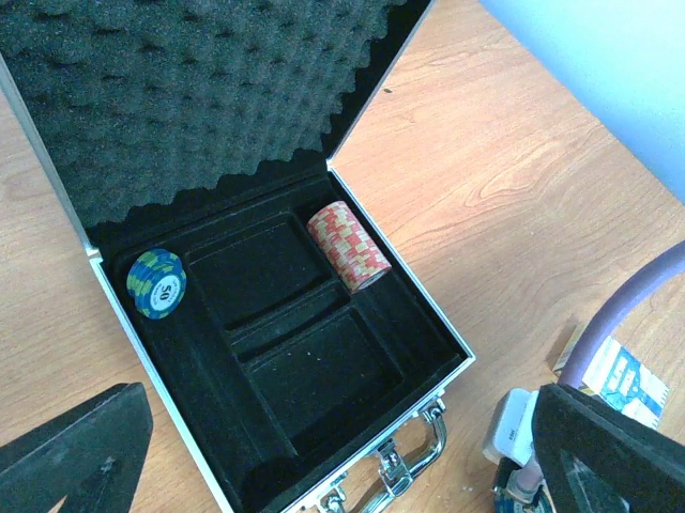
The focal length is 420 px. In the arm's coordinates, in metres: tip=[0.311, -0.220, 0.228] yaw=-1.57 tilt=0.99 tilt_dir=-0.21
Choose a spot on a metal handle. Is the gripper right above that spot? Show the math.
Metal handle: pixel (398, 475)
Going straight down, the gripper lands at: (249, 465)
Error right in the image ≈ 0.101 m
Error up in the image ≈ -0.004 m
Image right, in the arm's axes = (cos(yaw), sin(yaw)) = (cos(-1.57), sin(-1.57)) = (0.001, -1.000)
Image up, in the arm's axes = (-sin(yaw), cos(yaw)) = (1.000, 0.001)
Move = error right × image right + error up × image up = 0.101 × (0.001, -1.000) + (-0.004) × (1.000, 0.001) = (-0.004, -0.101) m
Goal = tip + move = (0.311, -0.220) + (-0.004, -0.101) = (0.307, -0.321) m
Length of the move = √((-0.004)² + (-0.101)²) = 0.101 m
Lined up (within 0.02 m)? 0.101 ≥ 0.02, so no
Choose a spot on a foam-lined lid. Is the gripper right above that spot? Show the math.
Foam-lined lid: pixel (155, 100)
Going straight down, the gripper lands at: (249, 465)
Error right in the image ≈ -0.075 m
Error up in the image ≈ 0.150 m
Image right, in the arm's axes = (cos(yaw), sin(yaw)) = (cos(-1.57), sin(-1.57)) = (0.001, -1.000)
Image up, in the arm's axes = (-sin(yaw), cos(yaw)) = (1.000, 0.001)
Move = error right × image right + error up × image up = -0.075 × (0.001, -1.000) + 0.150 × (1.000, 0.001) = (0.150, 0.075) m
Goal = tip + move = (0.311, -0.220) + (0.150, 0.075) = (0.461, -0.145) m
Length of the move = √(0.150² + 0.075²) = 0.168 m
Lined up (within 0.02 m)? 0.168 ≥ 0.02, so no
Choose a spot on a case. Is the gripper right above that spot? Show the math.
Case: pixel (289, 376)
Going straight down, the gripper lands at: (249, 465)
Error right in the image ≈ 0.024 m
Error up in the image ≈ 0.060 m
Image right, in the arm's axes = (cos(yaw), sin(yaw)) = (cos(-1.57), sin(-1.57)) = (0.001, -1.000)
Image up, in the arm's axes = (-sin(yaw), cos(yaw)) = (1.000, 0.001)
Move = error right × image right + error up × image up = 0.024 × (0.001, -1.000) + 0.060 × (1.000, 0.001) = (0.060, -0.024) m
Goal = tip + move = (0.311, -0.220) + (0.060, -0.024) = (0.371, -0.244) m
Length of the move = √(0.060² + (-0.024)²) = 0.065 m
Lined up (within 0.02 m)? 0.065 ≥ 0.02, so no
